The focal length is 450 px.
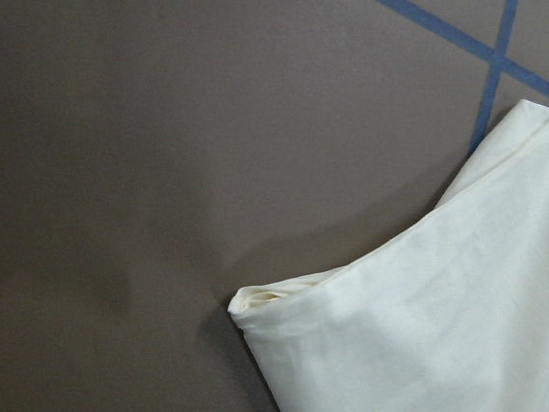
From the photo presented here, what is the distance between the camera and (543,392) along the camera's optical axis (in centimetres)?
26.5

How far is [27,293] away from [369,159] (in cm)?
17.0

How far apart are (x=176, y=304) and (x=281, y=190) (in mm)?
72

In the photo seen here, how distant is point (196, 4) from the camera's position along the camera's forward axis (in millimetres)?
204

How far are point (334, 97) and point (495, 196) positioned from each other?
0.359 ft

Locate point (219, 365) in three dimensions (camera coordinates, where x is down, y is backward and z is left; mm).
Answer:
(74, -209, 26)

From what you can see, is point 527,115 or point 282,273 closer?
point 282,273

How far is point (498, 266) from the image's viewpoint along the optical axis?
257 millimetres

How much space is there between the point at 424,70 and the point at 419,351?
14.9cm

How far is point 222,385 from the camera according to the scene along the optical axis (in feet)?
0.69

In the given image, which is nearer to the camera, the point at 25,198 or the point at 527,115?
the point at 25,198

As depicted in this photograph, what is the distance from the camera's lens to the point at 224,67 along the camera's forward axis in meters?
0.21

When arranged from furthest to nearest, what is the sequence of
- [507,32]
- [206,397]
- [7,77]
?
[507,32] → [206,397] → [7,77]

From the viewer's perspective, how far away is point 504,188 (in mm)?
257

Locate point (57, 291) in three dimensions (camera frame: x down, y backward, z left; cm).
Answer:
(3.6, -18.7, 9.0)

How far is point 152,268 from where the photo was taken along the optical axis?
199 millimetres

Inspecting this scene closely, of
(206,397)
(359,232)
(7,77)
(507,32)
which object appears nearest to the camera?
(7,77)

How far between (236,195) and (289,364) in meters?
0.08

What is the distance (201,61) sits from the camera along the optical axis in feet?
0.67

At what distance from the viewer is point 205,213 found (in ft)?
0.68

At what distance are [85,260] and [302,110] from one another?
0.398 feet

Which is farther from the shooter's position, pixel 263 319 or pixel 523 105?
pixel 523 105

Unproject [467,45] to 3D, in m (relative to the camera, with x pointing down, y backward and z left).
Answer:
(-0.090, -0.255, -0.109)
